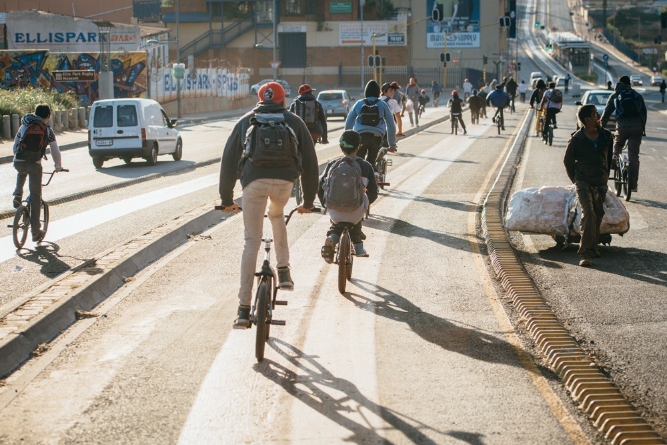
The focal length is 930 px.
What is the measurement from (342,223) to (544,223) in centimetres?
270

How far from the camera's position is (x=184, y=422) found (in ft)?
16.4

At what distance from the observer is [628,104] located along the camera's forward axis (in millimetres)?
14617

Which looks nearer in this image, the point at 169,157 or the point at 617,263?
the point at 617,263

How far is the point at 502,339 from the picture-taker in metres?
6.73

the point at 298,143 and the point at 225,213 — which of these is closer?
the point at 298,143

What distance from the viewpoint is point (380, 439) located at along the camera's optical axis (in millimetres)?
4688

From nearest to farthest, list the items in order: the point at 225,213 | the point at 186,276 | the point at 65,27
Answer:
the point at 186,276
the point at 225,213
the point at 65,27

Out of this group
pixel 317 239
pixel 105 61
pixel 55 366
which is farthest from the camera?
pixel 105 61

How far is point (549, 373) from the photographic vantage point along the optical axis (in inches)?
232

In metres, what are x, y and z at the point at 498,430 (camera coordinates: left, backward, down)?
(-0.85, -4.80, 1.07)

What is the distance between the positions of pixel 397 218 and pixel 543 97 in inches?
630

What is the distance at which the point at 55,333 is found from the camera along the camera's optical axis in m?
7.07

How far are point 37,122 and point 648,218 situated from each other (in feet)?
26.1

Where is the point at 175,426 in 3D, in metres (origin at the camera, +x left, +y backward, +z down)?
(0.84, -4.94, 1.08)

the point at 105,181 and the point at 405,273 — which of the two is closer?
the point at 405,273

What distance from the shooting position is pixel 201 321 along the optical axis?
23.9 ft

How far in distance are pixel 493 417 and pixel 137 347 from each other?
2740 mm

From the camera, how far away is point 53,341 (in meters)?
6.89

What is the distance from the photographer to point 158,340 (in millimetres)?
6746

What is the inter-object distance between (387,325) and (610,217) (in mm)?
3975

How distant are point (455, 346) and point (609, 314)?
1.55 m

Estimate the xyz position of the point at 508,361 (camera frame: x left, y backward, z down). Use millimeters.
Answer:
(-1148, -6121, 914)
